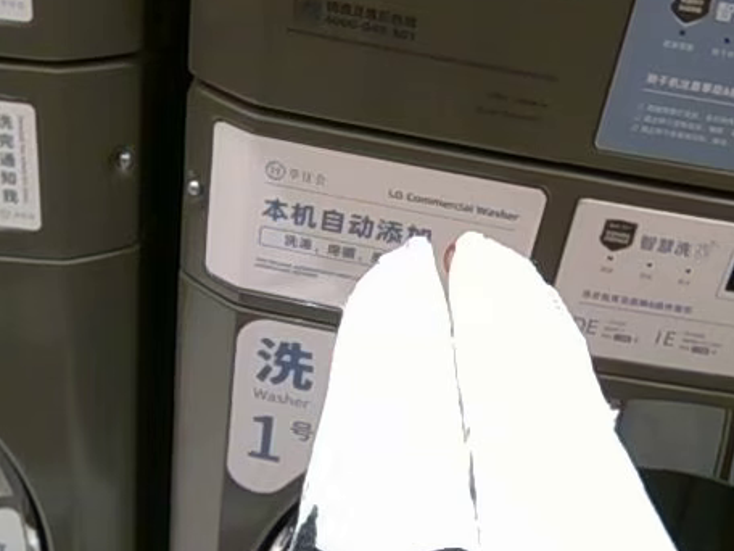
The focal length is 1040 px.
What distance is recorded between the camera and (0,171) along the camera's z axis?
63.9 cm

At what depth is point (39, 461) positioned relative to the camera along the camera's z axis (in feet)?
2.55

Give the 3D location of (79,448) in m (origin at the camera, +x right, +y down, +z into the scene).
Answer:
(-0.213, 0.129, 0.778)

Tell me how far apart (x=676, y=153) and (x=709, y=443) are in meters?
0.23

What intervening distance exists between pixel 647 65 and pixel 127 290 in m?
0.37

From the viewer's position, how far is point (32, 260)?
675 mm

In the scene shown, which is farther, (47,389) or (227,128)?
(47,389)

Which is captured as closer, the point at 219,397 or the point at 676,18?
the point at 676,18

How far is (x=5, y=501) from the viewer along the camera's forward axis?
0.80m

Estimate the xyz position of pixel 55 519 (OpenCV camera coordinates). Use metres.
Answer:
(-0.242, 0.190, 0.813)

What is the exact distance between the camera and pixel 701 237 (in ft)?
1.96

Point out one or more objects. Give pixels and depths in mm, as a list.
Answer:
- label strip (371, 216): 616 mm

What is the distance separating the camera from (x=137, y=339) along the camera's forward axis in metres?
0.75

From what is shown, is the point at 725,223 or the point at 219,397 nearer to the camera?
the point at 725,223

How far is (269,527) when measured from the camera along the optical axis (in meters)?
0.77

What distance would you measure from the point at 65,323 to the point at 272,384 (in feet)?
0.48

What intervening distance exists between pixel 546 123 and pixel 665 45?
72 millimetres

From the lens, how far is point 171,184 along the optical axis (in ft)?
2.30
